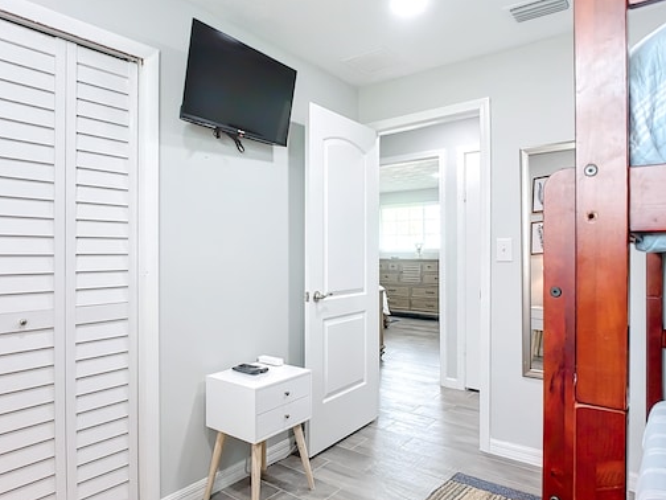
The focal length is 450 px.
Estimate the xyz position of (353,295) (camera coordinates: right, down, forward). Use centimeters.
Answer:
(13, 30, 299)

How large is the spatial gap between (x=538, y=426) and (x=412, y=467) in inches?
29.8

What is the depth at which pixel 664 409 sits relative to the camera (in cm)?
178

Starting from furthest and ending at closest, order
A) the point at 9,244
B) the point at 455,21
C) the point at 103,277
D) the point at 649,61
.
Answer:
1. the point at 455,21
2. the point at 103,277
3. the point at 9,244
4. the point at 649,61

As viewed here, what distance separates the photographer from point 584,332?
0.77 metres

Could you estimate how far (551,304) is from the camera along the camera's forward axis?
0.91 m

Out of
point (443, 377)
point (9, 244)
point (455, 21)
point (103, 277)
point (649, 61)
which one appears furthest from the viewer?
point (443, 377)

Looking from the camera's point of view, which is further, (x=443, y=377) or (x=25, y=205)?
(x=443, y=377)

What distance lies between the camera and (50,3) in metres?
1.62

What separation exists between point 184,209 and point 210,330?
24.5 inches

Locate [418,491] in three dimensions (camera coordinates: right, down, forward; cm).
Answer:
(42, 121, 229)

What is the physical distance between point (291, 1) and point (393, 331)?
5.43 meters

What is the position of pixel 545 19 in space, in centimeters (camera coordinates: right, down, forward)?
(111, -121, 240)

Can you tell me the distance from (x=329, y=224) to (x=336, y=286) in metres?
0.40

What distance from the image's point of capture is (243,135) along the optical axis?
7.61 ft

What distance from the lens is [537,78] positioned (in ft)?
8.71

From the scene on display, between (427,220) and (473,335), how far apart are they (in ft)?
15.4

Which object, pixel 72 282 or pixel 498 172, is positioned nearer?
pixel 72 282

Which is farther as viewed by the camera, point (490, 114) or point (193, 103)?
point (490, 114)

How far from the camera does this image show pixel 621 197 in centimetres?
74

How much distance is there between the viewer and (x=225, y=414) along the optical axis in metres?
2.07

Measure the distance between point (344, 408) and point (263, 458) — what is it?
2.22ft

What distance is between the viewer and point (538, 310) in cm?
274
